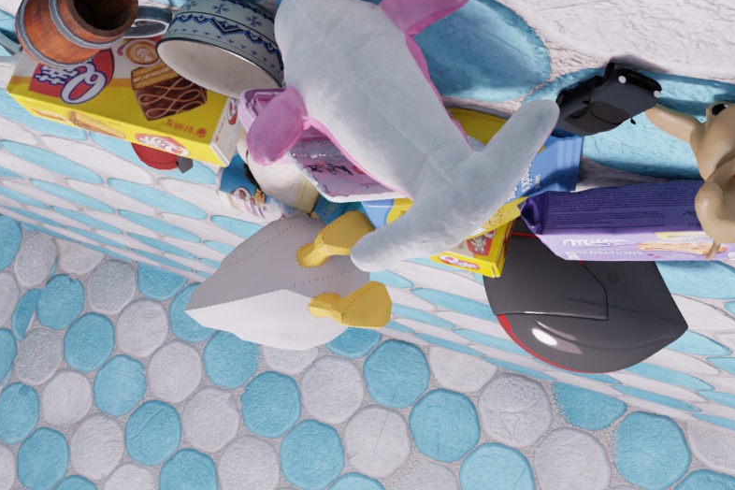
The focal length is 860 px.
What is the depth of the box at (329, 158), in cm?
69.1
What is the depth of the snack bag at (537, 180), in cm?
84.6
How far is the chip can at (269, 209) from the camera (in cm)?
114.1
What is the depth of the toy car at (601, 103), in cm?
66.2
